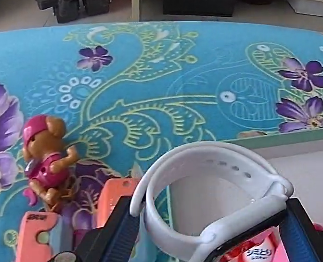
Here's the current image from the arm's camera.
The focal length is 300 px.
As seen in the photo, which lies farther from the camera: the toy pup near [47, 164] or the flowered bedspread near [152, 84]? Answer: flowered bedspread
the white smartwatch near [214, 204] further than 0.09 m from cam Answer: yes
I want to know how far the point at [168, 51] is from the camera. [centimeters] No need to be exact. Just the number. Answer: 33
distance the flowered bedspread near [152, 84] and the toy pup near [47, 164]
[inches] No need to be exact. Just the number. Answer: 5
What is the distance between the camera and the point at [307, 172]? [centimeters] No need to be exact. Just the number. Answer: 23
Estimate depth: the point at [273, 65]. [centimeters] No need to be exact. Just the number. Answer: 32
